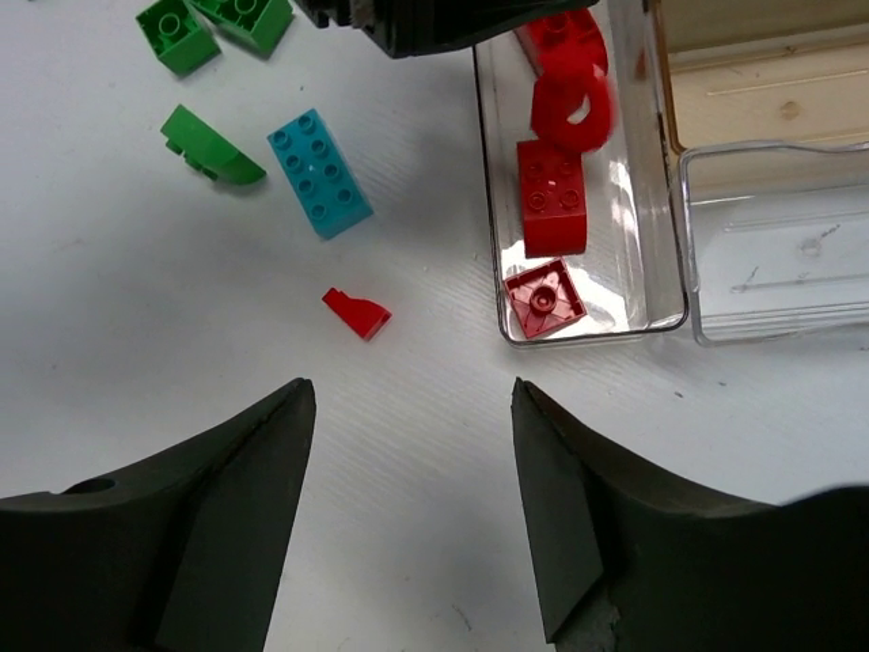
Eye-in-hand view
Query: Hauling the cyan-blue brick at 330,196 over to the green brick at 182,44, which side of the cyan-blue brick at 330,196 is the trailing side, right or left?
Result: right
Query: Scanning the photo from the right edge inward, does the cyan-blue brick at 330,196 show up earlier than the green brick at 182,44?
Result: yes
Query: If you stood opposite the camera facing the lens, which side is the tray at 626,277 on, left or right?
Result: left
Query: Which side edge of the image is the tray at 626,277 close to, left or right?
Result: right
